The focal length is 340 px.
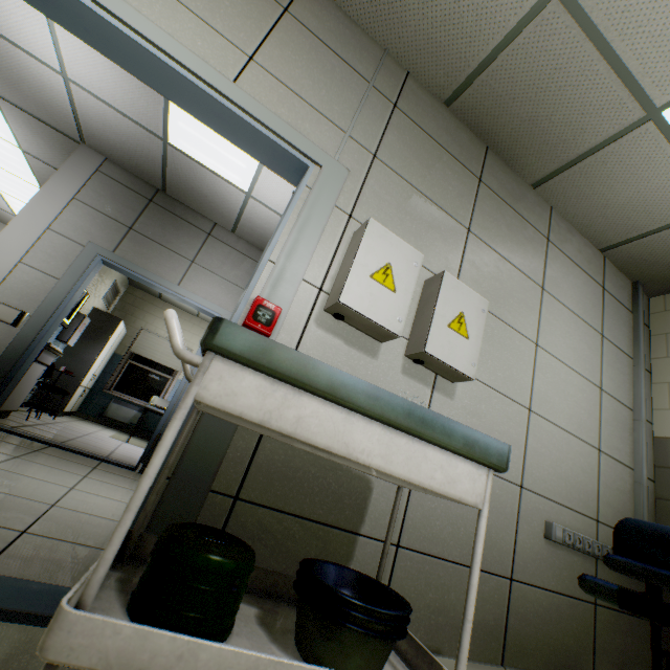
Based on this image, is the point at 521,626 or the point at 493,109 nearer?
the point at 521,626

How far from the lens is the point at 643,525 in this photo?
2.90ft

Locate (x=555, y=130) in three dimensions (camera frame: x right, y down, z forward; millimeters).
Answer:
(1552, -1441, 2359)

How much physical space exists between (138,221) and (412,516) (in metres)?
4.61

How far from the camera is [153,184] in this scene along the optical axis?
4.47 m

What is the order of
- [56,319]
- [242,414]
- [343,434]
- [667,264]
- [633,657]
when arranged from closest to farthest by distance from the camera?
[242,414] → [343,434] → [633,657] → [667,264] → [56,319]

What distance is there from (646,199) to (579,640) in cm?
306

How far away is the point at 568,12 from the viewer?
184 cm

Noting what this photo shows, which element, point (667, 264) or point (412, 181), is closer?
point (412, 181)

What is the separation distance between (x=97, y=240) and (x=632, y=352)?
229 inches

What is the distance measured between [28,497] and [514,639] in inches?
110

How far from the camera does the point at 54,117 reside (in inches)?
155

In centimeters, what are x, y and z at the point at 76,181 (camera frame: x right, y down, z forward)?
(-314, -187, 407)

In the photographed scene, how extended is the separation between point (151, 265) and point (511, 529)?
4.58 meters

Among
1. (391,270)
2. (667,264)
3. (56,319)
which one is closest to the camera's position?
(391,270)

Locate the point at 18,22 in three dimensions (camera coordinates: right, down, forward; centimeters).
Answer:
(-282, -278, 298)

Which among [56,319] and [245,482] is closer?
[245,482]

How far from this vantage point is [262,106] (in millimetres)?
1693

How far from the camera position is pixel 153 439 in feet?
12.9

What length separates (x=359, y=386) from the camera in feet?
2.80

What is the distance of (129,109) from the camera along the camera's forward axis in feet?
11.3

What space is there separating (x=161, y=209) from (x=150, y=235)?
407 mm

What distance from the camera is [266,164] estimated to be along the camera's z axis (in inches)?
73.7
